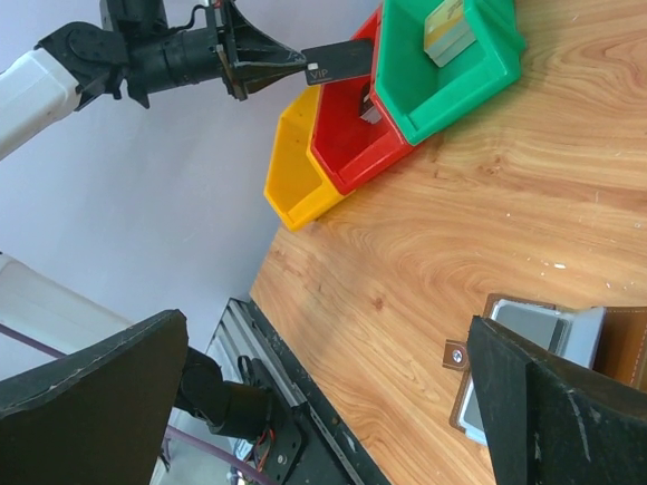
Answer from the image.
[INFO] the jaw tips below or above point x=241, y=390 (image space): above
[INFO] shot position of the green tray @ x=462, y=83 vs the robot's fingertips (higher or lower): higher
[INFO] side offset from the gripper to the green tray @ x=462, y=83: 108 mm right
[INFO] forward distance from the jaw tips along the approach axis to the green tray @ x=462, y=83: 308 mm
